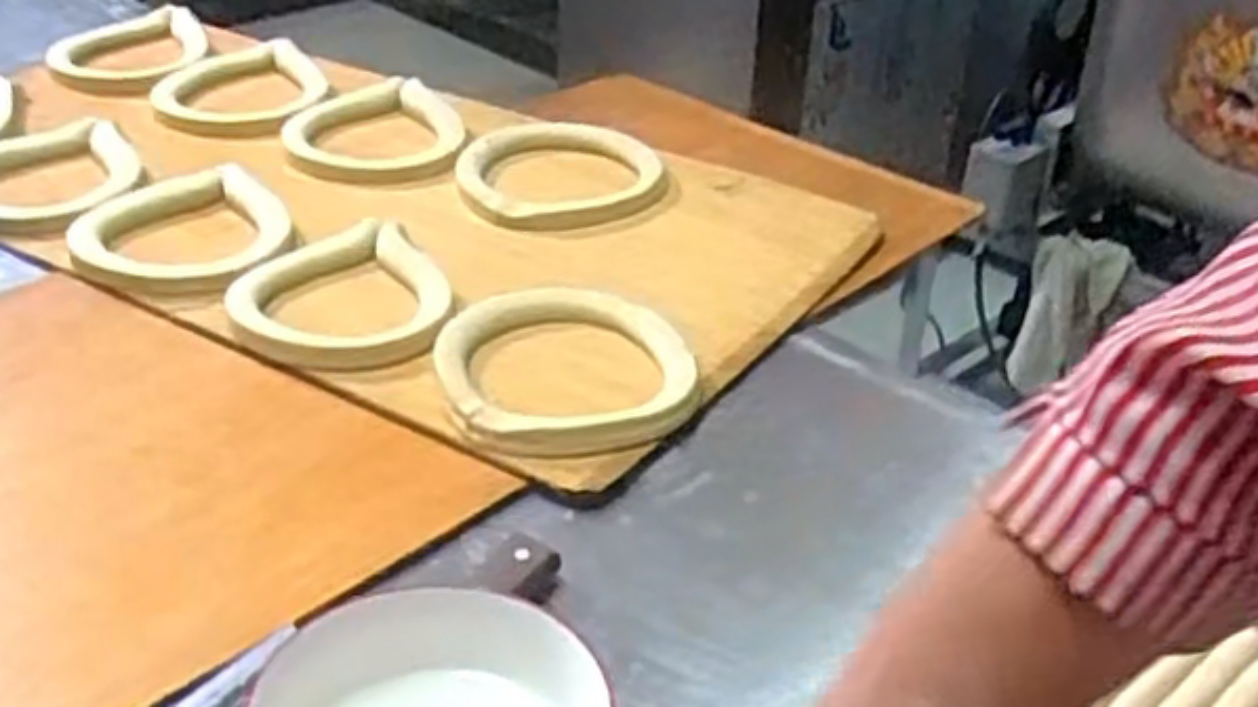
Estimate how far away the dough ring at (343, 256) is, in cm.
85.0
